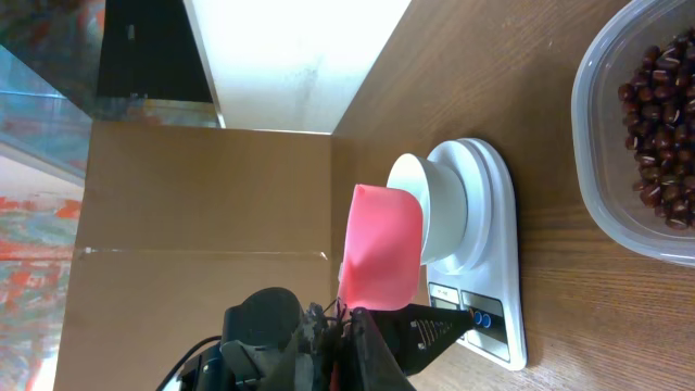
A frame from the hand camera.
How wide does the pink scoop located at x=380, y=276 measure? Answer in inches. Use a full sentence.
The pink scoop located at x=380, y=276 is approximately 0.9 in in width.
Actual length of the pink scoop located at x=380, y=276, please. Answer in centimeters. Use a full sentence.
The length of the pink scoop located at x=380, y=276 is about 3.8 cm.
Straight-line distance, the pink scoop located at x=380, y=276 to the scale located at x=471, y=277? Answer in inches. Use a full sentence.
As the crow flies, the pink scoop located at x=380, y=276 to the scale located at x=471, y=277 is 11.0 in.
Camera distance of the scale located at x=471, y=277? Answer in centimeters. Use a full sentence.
The scale located at x=471, y=277 lies at roughly 35.3 cm from the camera.
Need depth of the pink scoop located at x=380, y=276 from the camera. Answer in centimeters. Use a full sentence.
The pink scoop located at x=380, y=276 is at a depth of 10.4 cm.
